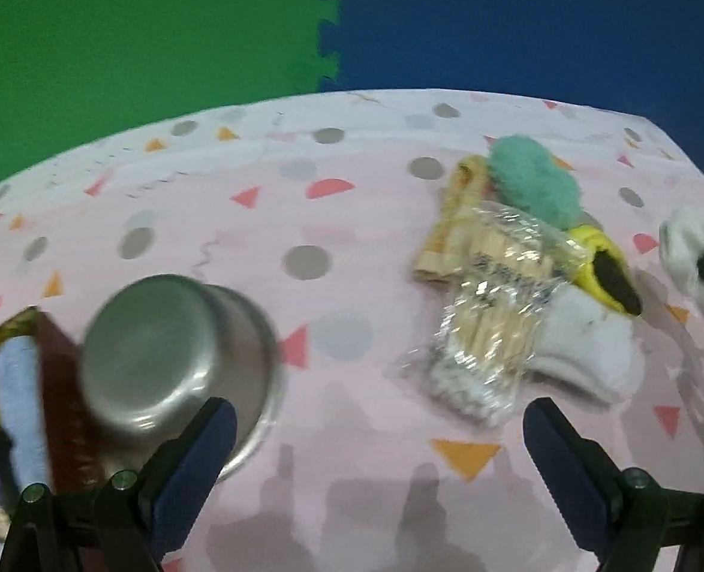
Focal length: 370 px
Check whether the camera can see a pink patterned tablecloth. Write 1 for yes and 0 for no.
1
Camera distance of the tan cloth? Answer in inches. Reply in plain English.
Estimated at 8.9 in.
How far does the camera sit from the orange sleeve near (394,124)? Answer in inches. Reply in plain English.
No orange sleeve in view, so I can't say.
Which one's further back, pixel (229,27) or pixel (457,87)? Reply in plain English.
Pixel (457,87) is the farther one.
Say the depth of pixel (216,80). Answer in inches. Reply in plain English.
Pixel (216,80) sits about 14.7 in away.
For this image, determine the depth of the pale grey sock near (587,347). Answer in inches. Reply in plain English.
Depth: 6.9 in.
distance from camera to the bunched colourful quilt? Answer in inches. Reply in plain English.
I don't see the bunched colourful quilt anywhere in the frame.
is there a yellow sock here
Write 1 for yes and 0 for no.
1
